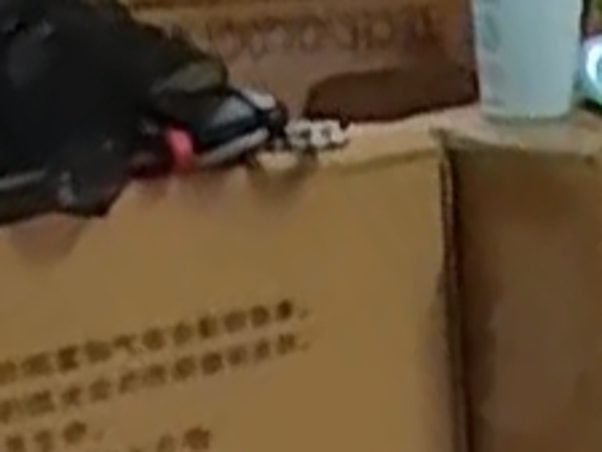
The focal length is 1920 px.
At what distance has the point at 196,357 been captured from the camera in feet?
1.99

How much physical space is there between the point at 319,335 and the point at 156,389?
64 millimetres

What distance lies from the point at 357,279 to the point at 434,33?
0.30 m

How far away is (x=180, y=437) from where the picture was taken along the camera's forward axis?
0.61 m

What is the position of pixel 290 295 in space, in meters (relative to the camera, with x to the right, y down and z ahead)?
(-0.003, 0.023, 0.641)

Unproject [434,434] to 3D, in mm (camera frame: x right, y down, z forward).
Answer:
(47, 73, 672)

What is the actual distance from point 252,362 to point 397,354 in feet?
0.20

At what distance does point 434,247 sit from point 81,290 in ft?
0.43

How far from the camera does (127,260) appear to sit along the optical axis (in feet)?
1.96

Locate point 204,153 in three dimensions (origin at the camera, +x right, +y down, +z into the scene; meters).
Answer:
(-0.030, -0.022, 0.596)

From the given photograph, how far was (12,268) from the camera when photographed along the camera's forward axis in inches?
22.18

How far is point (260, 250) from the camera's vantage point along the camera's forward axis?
0.63 meters

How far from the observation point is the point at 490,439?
67.9cm

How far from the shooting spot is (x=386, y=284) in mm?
649

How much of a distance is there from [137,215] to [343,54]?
1.009ft

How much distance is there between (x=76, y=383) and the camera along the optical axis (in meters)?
0.59

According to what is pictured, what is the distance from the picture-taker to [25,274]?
0.57 meters

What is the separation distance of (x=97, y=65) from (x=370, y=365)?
138mm
